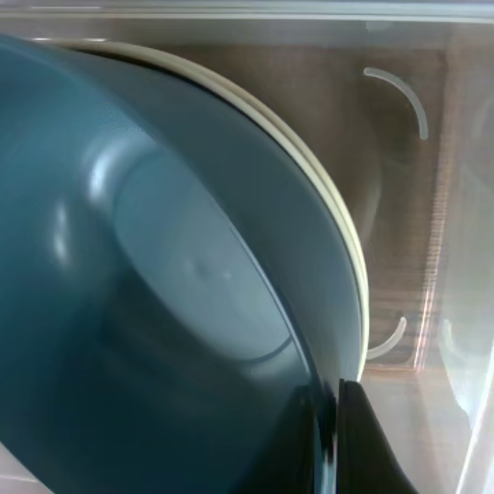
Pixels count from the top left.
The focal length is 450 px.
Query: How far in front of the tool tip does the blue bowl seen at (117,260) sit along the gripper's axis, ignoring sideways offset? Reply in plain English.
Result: In the gripper's forward direction, the gap from the tips to the blue bowl seen at (117,260) measures 117mm.
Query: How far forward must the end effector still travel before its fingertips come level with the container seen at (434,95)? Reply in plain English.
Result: The remaining forward travel before the fingers are even with the container seen at (434,95) is 124mm.
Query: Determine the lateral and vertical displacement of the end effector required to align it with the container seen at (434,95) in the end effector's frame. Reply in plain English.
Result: In the gripper's frame, pointing the fingers straight at the container seen at (434,95) calls for a shift of 50mm right and 51mm up.
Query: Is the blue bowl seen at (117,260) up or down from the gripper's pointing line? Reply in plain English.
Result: In the gripper's own frame, the vertical direction toward the blue bowl seen at (117,260) is down.
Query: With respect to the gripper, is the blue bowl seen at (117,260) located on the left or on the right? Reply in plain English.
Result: To center on the blue bowl seen at (117,260), the arm must translate left.
